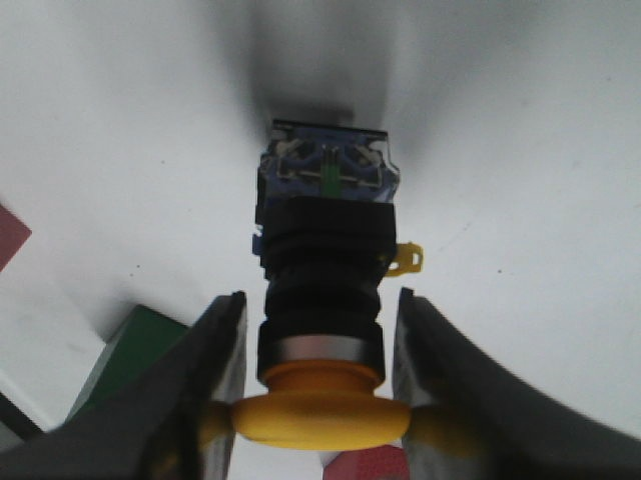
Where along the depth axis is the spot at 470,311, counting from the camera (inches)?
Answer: 8 inches
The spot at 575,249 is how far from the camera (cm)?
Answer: 16 centimeters
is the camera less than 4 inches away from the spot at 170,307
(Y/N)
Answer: N
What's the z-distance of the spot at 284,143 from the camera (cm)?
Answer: 13 centimeters
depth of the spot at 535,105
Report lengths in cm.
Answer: 13 centimeters
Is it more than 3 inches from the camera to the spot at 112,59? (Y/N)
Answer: Y
